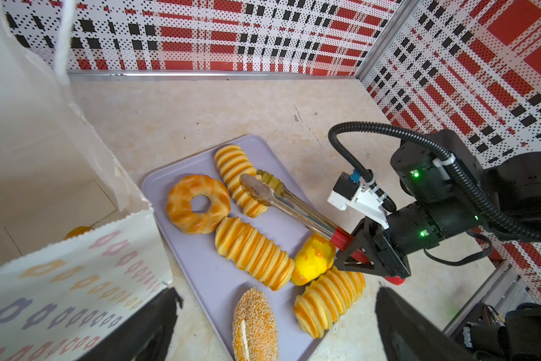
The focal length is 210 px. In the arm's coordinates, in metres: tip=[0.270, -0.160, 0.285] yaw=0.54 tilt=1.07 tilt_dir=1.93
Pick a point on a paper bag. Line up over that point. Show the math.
Paper bag: at (71, 287)
Spot straight below the gripper: (217, 320)
Gap right in the picture ≈ -0.103 m
Gap up in the picture ≈ 0.011 m
Picture right, in the arm's axes = (cos(yaw), sin(yaw)) = (cos(0.54), sin(0.54)) = (0.858, 0.514)
Picture up, in the arm's axes = (-sin(yaw), cos(yaw)) = (-0.514, 0.858)
Move = gap right × picture right + gap up × picture up = -0.103 × (0.858, 0.514) + 0.011 × (-0.514, 0.858) = (-0.094, -0.044) m
Target = tip + move = (0.270, -0.160) + (-0.094, -0.044) = (0.176, -0.204) m
Distance to move = √((-0.094)² + (-0.044)²) = 0.104 m
Lined up before the move (within 0.02 m)? 0.104 ≥ 0.02, so no
